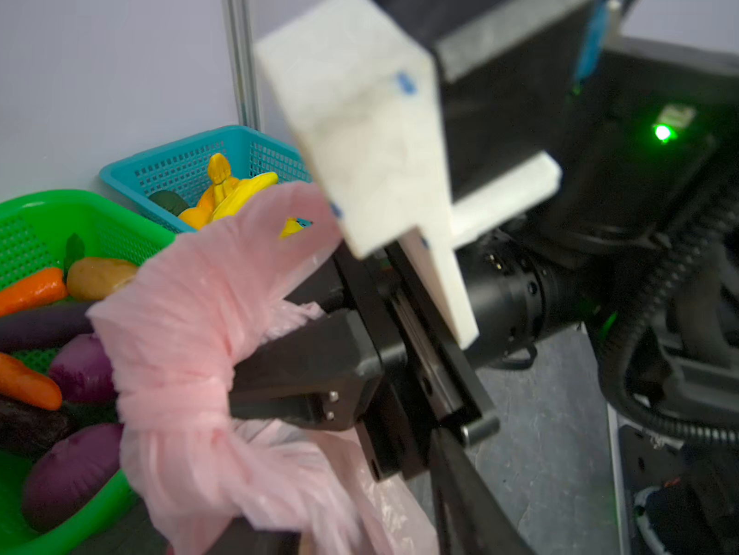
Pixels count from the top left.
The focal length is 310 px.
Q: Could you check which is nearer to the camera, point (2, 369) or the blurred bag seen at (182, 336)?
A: Pretty sure it's the blurred bag seen at (182, 336).
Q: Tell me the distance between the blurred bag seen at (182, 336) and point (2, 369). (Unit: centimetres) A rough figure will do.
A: The distance is about 37 cm.
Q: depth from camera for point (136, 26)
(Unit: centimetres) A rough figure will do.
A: It's about 42 cm away.
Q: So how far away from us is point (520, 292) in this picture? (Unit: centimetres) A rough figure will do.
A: Close to 13 cm.
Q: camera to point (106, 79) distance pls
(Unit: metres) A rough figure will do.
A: I'd say 0.41 m.
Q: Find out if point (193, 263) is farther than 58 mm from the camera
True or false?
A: true
